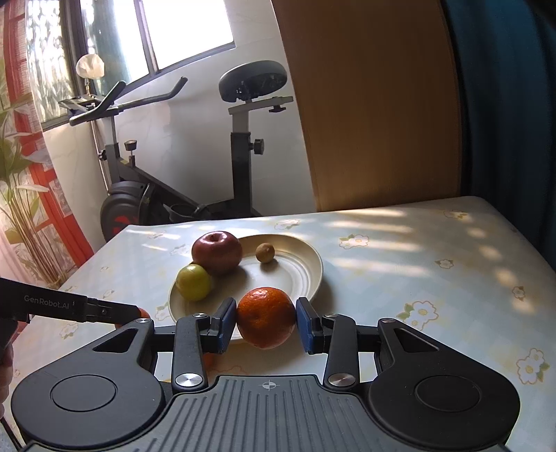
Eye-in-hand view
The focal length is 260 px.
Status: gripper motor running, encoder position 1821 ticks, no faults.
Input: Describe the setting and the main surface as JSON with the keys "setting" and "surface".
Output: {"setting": "indoor room", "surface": "table with a pale floral-patterned cover"}
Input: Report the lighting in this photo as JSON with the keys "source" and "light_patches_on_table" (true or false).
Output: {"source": "daylight from a window", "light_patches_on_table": true}
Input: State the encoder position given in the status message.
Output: 1821 ticks
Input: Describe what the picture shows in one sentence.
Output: A black gripper holds a round orange fruit over a table with a pale floral cover, where a round dish holds other fruit-like items, with an exercise bike and a window behind.
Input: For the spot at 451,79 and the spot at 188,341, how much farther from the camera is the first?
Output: Looks like 23.0 cm.
